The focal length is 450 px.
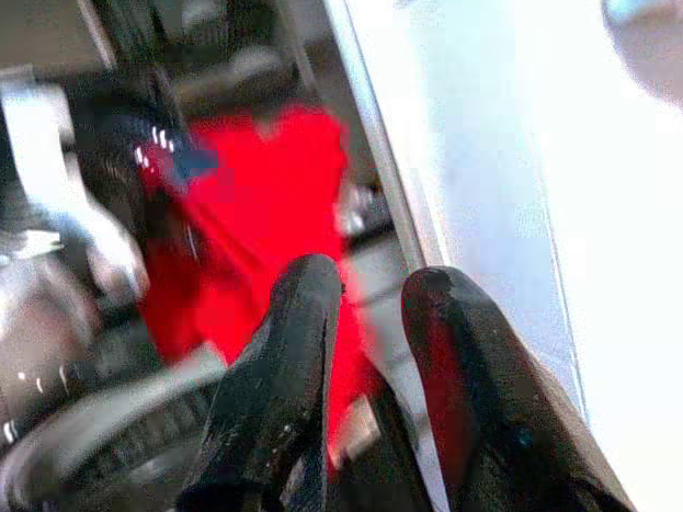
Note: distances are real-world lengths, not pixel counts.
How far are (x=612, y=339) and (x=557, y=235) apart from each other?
0.091 metres

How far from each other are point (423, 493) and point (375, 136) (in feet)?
1.452

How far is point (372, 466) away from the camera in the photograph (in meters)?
0.513

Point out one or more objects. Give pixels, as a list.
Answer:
- red garment [264,212]
- grey ribbed ring [100,432]

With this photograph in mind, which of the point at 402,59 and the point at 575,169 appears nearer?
the point at 575,169

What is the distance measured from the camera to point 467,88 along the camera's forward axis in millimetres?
303

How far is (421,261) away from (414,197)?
0.216 ft

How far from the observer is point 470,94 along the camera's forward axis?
301 mm

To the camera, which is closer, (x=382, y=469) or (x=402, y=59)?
(x=402, y=59)

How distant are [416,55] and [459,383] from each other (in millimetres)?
327

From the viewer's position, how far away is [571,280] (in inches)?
11.29

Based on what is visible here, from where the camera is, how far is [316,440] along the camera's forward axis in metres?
0.062

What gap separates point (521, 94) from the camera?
26.3cm

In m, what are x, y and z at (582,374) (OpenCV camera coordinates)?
(0.165, 0.081, 0.305)

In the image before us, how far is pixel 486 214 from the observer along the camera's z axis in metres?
0.329

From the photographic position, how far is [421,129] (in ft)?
1.189

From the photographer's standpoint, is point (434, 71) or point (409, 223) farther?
point (409, 223)

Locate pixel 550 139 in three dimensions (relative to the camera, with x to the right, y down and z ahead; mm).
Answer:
(124, -69, 263)
